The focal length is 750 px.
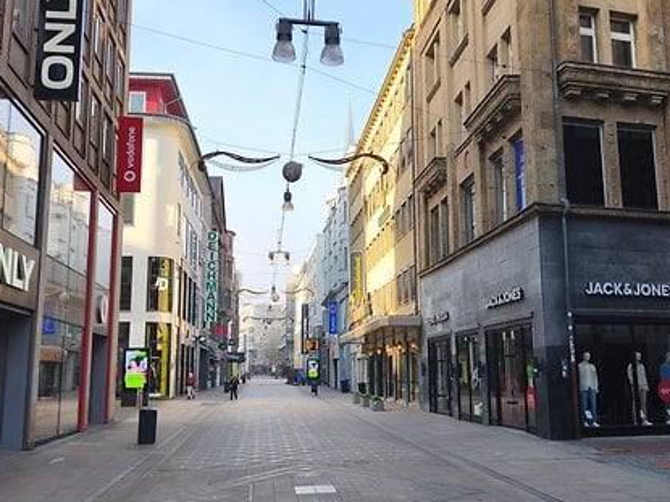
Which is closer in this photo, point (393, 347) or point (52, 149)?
point (52, 149)

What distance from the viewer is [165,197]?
44541 mm

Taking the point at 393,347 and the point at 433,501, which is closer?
the point at 433,501

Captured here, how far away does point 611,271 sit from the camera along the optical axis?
1913 centimetres

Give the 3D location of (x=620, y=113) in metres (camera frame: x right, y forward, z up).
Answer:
(7.65, 20.07, 3.67)

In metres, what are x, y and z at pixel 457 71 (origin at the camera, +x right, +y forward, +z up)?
(4.55, 27.80, 6.64)

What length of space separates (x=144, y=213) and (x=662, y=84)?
3138 centimetres

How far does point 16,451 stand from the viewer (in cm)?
1653

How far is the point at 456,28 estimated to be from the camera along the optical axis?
2860 cm

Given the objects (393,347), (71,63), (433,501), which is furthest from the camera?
(393,347)

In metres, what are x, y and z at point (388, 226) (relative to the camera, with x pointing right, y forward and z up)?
(3.10, 43.57, 1.41)

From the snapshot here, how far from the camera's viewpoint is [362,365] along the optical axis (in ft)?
174

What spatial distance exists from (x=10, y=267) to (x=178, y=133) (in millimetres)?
30968

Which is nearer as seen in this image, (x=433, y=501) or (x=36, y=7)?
(x=433, y=501)

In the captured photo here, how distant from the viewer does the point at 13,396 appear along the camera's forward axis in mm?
16793

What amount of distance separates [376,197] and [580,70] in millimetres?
29953

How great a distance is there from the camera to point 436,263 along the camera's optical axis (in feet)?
99.0

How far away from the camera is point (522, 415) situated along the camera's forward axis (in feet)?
66.4

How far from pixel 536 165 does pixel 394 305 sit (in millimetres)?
22300

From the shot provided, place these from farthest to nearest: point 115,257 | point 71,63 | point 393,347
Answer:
point 393,347, point 115,257, point 71,63

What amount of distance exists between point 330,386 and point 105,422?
51.0 meters

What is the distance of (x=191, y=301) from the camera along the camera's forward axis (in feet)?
184

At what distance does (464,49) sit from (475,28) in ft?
5.40
